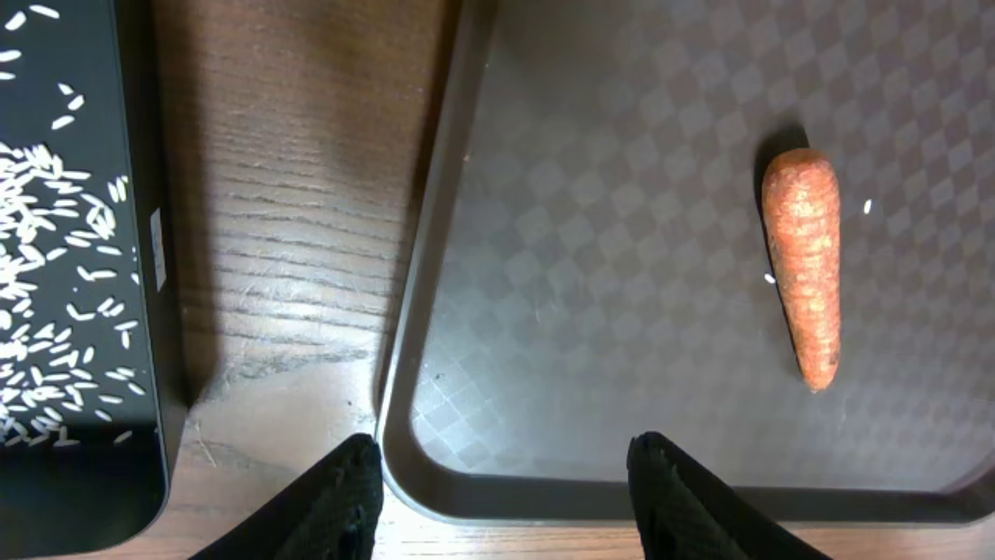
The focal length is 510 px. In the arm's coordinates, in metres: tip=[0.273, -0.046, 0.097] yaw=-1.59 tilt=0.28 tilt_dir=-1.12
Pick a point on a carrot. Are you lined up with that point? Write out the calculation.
Carrot: pixel (799, 195)
Spot straight below the gripper: (429, 282)
Gap right in the image ≈ 0.138 m
Gap up in the image ≈ 0.033 m
Image right, in the arm's axes = (cos(yaw), sin(yaw)) = (cos(-1.59), sin(-1.59)) = (-0.019, -1.000)
Image up, in the arm's axes = (-sin(yaw), cos(yaw)) = (1.000, -0.019)
Move = gap right · image right + gap up · image up = 0.138 · (-0.019, -1.000) + 0.033 · (1.000, -0.019) = (0.030, -0.139) m
Target = tip + move = (0.273, -0.046) + (0.030, -0.139) = (0.303, -0.185) m
Distance to move = √(0.030² + (-0.139)²) = 0.142 m
Lined up (within 0.02 m)? 0.142 ≥ 0.02, so no
